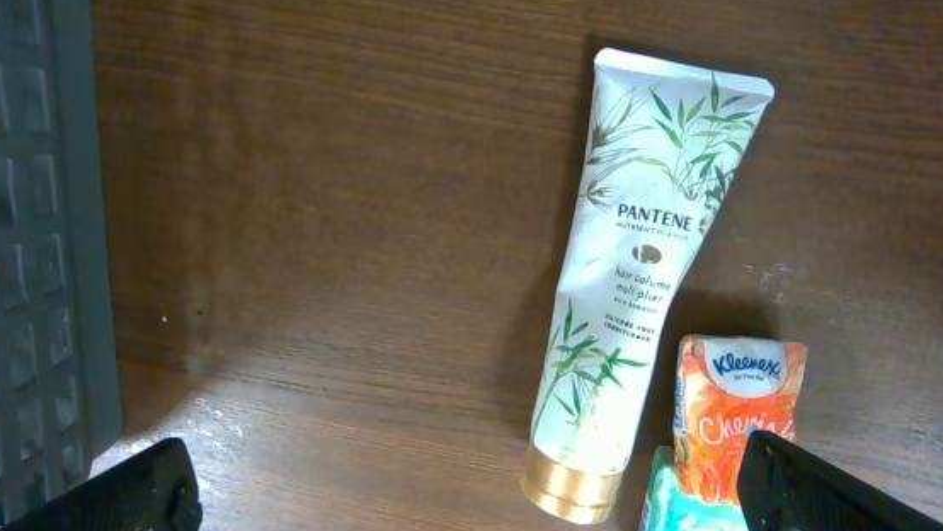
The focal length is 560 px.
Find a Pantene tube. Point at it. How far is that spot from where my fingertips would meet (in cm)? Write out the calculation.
Where the fingertips would meet: at (465, 465), depth ≈ 9.5 cm
Pantene tube: at (676, 113), depth ≈ 23.4 cm
Forward = object depth - fingertip depth = 23.4 - 9.5 = 13.9 cm
Right of the fingertips ≈ 8.8 cm
Down from the fingertips ≈ -10.0 cm
Distance = √(forward² + right² + down²) = √(13.9² + 8.8² + (-10.0)²) = 19.3 cm
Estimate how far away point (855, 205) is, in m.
0.253
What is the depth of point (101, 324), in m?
0.307
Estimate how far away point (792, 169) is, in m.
0.253
